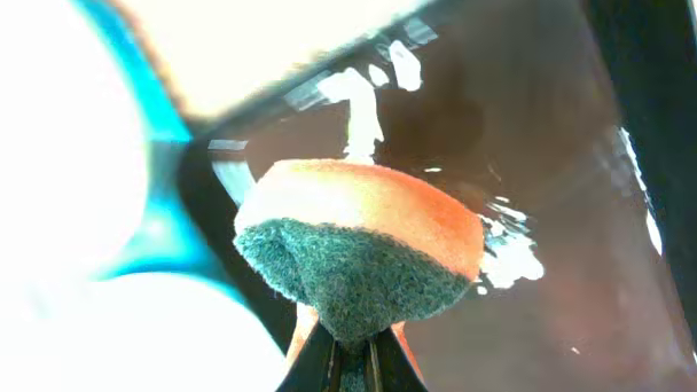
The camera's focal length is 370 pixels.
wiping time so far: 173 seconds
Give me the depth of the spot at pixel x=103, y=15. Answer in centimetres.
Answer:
17.6 centimeters
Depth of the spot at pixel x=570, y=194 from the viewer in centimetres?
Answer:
16.7 centimeters
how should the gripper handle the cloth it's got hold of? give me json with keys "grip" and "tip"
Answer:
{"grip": "pinch it firmly by the bunched part", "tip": "move it smoothly so it doesn't slip or snag"}
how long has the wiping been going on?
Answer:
it's been going on for 173 seconds so far.
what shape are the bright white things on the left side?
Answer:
rounded, with curved edges
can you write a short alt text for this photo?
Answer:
a gripper holds a bunched orange and green cloth over a dark, shiny surface.
